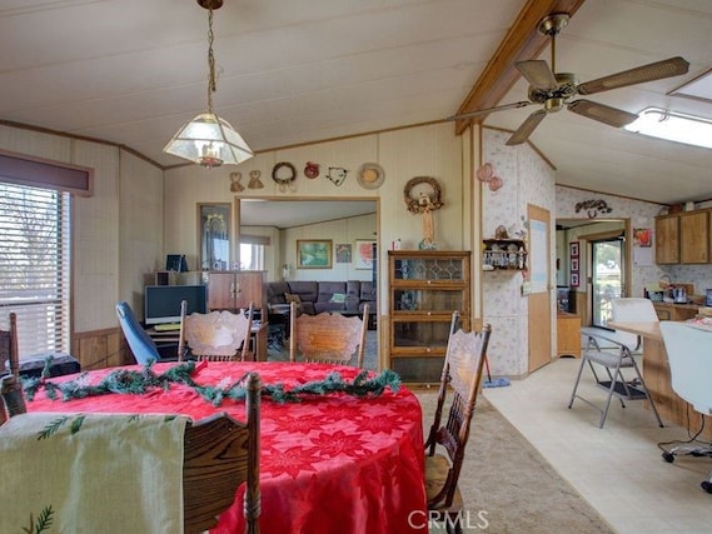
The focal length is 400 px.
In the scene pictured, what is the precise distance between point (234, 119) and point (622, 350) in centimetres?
383

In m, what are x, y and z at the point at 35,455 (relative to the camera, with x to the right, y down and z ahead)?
(-0.52, 0.31, 0.68)

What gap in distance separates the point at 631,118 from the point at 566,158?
272cm

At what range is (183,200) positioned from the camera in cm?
455

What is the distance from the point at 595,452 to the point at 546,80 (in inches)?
95.9

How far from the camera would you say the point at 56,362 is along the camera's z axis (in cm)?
268

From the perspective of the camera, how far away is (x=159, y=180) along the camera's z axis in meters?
4.43

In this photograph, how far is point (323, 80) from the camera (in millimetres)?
3042

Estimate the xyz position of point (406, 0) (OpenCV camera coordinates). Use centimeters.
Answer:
(28, -147, 222)

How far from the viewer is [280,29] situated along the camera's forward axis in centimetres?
233

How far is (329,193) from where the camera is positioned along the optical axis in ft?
14.9

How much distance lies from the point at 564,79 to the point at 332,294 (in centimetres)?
725

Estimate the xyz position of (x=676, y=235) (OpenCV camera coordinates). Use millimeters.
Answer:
(4597, -448, 5613)

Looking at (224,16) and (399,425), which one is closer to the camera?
(399,425)

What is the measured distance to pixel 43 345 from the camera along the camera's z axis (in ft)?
10.4

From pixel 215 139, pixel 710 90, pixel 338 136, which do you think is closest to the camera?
pixel 215 139

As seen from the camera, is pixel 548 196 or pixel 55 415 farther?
pixel 548 196

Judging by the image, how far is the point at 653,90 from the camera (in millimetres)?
2938

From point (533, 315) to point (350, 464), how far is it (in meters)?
4.28

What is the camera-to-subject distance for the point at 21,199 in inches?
121

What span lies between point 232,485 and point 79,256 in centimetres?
339

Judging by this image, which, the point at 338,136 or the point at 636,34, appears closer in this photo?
the point at 636,34

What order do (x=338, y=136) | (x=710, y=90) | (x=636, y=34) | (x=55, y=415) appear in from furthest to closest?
(x=338, y=136) → (x=710, y=90) → (x=636, y=34) → (x=55, y=415)
